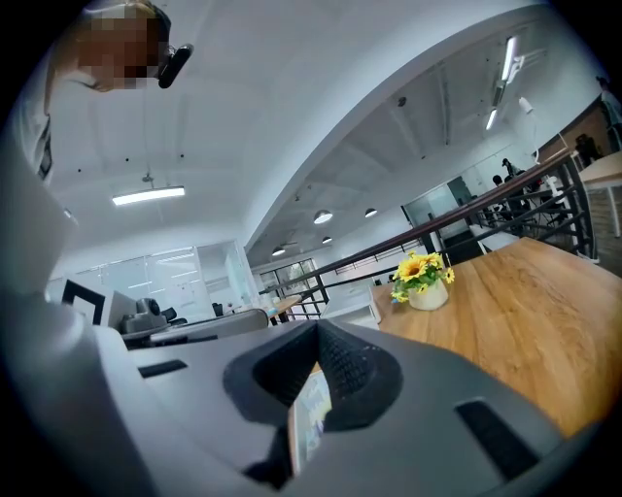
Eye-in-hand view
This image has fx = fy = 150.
Question: At what distance from the camera does the surface at <362, 321> appear? Tell me briefly.
Answer: 1.3 feet from the camera.

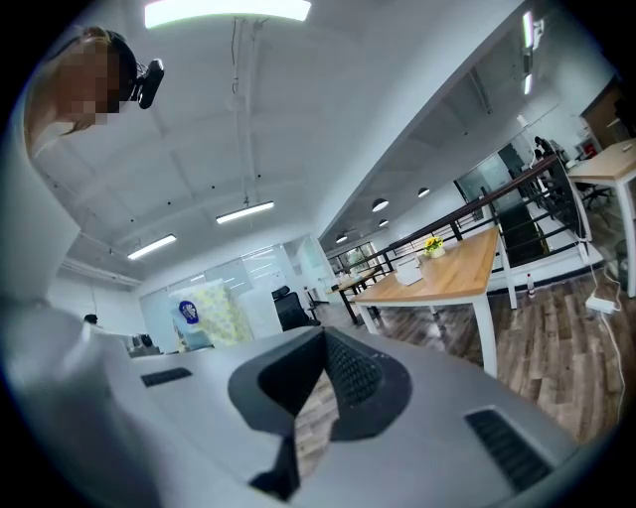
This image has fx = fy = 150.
Question: At what distance from the camera does the surface at <253, 167> appear? Tell me briefly.
Answer: 9.4 feet from the camera.

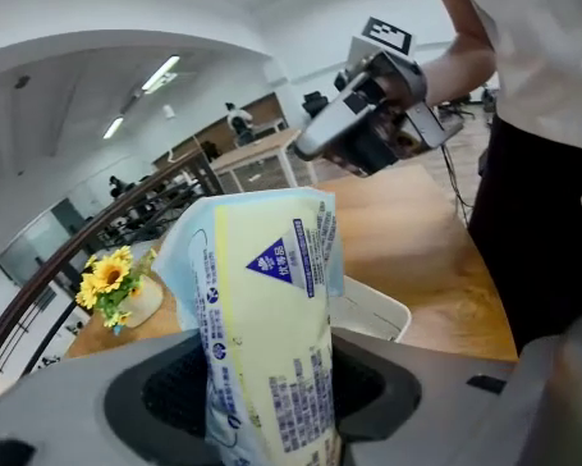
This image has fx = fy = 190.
Question: At what distance from the camera does the surface at <234, 58> appear? Tell me briefly.
Answer: 11.7 feet from the camera.

